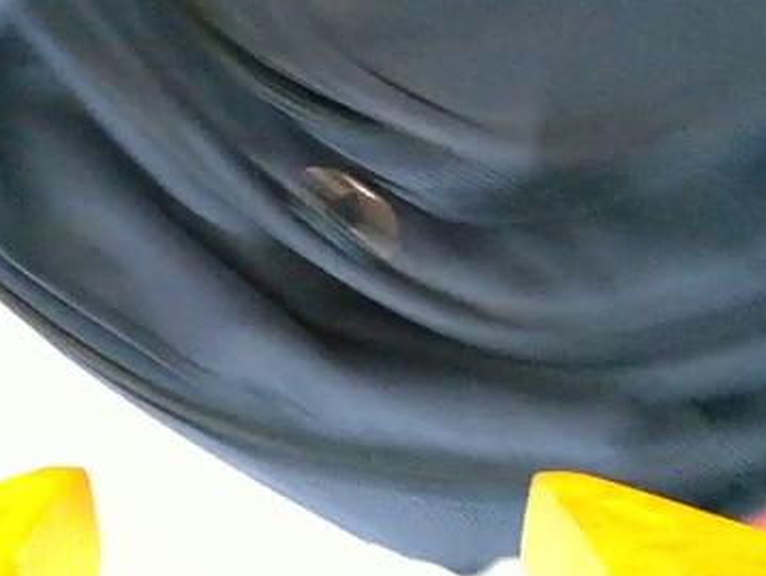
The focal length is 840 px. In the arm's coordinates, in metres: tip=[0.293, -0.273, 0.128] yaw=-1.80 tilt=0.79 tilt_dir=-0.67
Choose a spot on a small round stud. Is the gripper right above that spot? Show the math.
Small round stud: at (339, 198)
Spot straight below the gripper: (119, 455)
Offset right in the picture ≈ 0.021 m
Offset up in the picture ≈ 0.048 m
Picture right, in the arm's axes = (cos(yaw), sin(yaw)) = (cos(-1.80), sin(-1.80)) = (-0.227, -0.974)
Picture up, in the arm's axes = (-sin(yaw), cos(yaw)) = (0.974, -0.227)
Move = offset right × picture right + offset up × picture up = 0.021 × (-0.227, -0.974) + 0.048 × (0.974, -0.227) = (0.042, -0.031) m
Target = tip + move = (0.293, -0.273) + (0.042, -0.031) = (0.335, -0.304) m
Length of the move = √(0.042² + (-0.031)²) = 0.052 m
Lined up (within 0.02 m)? 0.052 ≥ 0.02, so no
